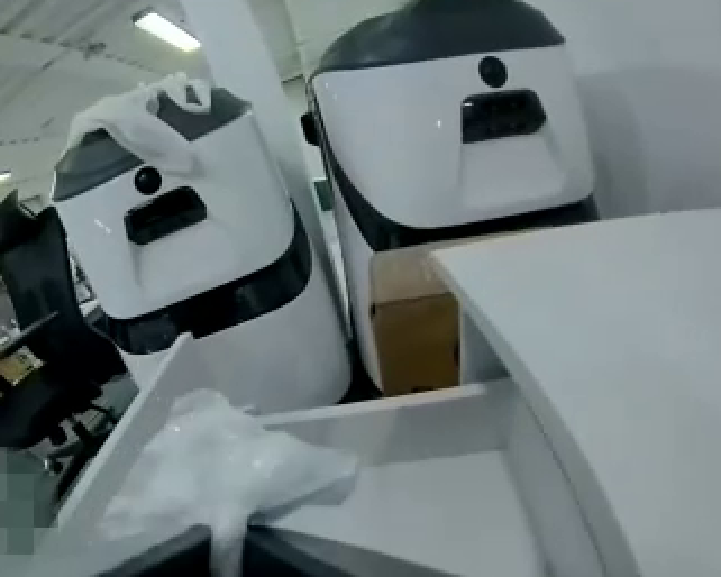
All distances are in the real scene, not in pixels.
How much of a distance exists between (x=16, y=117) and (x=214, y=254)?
3.794 m

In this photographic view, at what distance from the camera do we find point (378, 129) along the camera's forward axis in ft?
2.110

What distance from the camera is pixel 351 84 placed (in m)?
0.631

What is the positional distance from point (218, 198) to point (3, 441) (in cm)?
106.3

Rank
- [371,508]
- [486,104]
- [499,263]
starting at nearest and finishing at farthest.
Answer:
1. [499,263]
2. [371,508]
3. [486,104]

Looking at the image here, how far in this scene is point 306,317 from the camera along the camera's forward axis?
81.1 centimetres

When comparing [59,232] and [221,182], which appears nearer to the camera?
[221,182]

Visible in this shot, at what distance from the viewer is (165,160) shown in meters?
0.564

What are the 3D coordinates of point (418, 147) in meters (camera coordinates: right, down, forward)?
(0.111, -0.250, 0.631)

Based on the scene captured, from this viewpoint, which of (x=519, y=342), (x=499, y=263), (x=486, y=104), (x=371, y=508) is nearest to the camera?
(x=519, y=342)

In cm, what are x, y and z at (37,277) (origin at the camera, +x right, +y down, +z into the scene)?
(-115.7, -10.5, 88.0)

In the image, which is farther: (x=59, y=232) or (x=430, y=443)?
(x=59, y=232)

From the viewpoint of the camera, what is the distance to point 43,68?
188.4 centimetres

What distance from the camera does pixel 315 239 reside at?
0.896m

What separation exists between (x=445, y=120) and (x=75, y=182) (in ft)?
2.352

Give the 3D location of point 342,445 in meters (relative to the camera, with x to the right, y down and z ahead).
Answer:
(-0.011, 0.159, 0.330)

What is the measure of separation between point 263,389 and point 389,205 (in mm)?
504

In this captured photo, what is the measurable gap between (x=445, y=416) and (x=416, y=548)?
0.124 meters

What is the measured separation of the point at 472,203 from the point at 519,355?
54.8 centimetres

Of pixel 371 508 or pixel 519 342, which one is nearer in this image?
pixel 519 342

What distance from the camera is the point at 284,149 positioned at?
1253 mm

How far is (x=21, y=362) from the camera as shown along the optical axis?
3.053 ft

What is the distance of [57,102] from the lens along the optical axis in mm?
2454
